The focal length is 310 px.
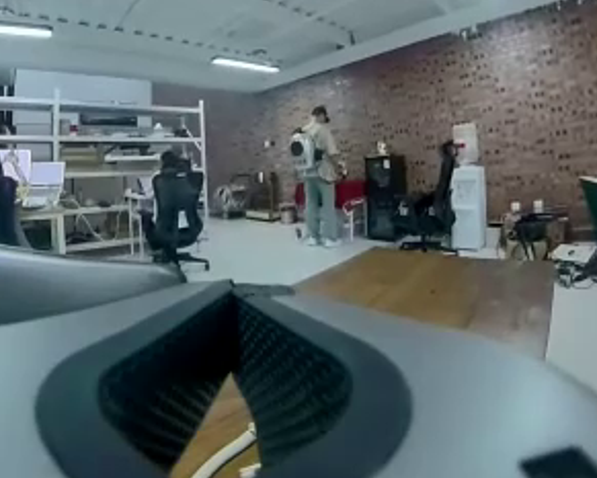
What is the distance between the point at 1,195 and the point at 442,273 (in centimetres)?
214.6

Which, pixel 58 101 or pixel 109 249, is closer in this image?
pixel 58 101

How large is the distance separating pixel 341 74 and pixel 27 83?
16.897ft

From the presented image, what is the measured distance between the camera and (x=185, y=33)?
127.47 inches

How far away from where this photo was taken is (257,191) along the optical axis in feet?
18.383

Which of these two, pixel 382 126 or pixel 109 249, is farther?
pixel 382 126

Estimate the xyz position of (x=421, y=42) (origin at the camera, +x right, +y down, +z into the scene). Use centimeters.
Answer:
(165.6, -229.0, 327.2)

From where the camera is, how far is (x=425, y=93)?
3461 mm

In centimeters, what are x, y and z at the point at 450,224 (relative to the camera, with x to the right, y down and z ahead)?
(142.6, -7.5, 293.1)

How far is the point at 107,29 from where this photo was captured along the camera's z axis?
2.695 meters

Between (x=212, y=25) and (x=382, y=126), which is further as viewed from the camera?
(x=382, y=126)

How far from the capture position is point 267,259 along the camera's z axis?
3.414m

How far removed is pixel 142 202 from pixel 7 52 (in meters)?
2.600

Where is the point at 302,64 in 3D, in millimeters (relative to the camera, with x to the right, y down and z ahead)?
(157, -2744, 4431)

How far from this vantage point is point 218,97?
16.973ft

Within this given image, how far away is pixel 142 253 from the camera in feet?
11.035

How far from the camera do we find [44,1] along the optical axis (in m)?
1.795

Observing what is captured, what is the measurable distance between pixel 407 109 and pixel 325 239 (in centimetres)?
191.0

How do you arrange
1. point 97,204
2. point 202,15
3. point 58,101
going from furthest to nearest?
point 97,204
point 202,15
point 58,101

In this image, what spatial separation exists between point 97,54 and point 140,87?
1.691 meters

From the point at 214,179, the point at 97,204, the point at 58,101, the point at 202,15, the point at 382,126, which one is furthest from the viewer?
the point at 214,179

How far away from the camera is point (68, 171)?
272.0cm

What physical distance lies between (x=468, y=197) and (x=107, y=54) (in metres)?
4.673
